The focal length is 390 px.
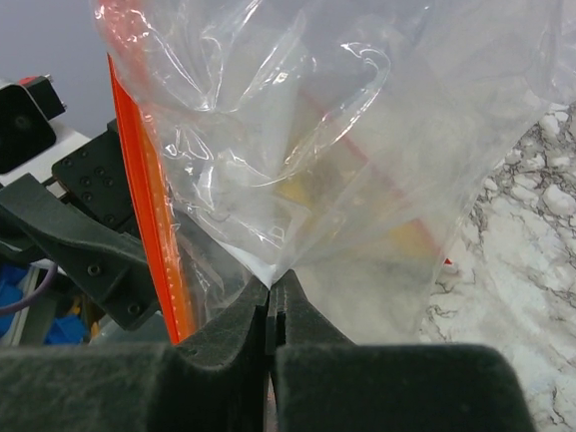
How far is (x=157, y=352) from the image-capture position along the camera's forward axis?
0.110 ft

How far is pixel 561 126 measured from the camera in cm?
42.7

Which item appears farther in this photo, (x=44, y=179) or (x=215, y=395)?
(x=44, y=179)

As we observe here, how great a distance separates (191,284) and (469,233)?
0.370 m

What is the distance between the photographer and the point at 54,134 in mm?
240

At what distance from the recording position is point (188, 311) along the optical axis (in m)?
0.159

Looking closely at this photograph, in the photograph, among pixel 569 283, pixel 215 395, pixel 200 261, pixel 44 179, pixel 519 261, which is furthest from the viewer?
pixel 519 261

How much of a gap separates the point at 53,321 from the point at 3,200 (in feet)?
7.689

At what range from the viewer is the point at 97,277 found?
7.98 inches

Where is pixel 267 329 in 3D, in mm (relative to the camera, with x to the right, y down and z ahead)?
(-5, 26, 91)

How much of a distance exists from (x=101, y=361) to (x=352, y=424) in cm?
2.2

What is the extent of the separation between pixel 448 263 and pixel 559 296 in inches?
4.39

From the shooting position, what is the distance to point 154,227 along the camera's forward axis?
0.518 ft

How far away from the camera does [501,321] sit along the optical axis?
371 mm

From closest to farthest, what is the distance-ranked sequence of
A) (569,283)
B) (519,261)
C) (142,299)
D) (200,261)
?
(200,261), (142,299), (569,283), (519,261)

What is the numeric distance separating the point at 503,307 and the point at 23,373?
0.421m

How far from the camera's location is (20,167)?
0.232m

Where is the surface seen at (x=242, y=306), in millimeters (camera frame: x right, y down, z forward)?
(-12, 23, 100)

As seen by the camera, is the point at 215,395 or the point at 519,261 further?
the point at 519,261

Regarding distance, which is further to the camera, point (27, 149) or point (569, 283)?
point (569, 283)

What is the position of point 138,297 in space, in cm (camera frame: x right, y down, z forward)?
(-7.9, 4.3, 20.6)

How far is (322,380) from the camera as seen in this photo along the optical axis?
0.032 meters
